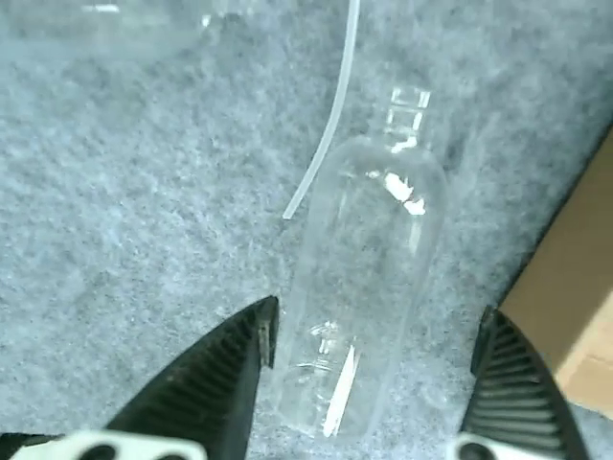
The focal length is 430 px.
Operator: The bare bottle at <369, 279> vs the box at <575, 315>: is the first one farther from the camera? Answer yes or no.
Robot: Yes
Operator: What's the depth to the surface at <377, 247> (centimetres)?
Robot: 15.8 cm
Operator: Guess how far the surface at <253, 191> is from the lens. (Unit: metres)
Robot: 0.150 m
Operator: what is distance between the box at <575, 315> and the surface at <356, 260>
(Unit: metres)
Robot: 0.071 m
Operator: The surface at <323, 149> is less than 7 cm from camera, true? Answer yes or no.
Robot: No
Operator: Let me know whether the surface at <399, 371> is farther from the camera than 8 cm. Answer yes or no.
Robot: Yes
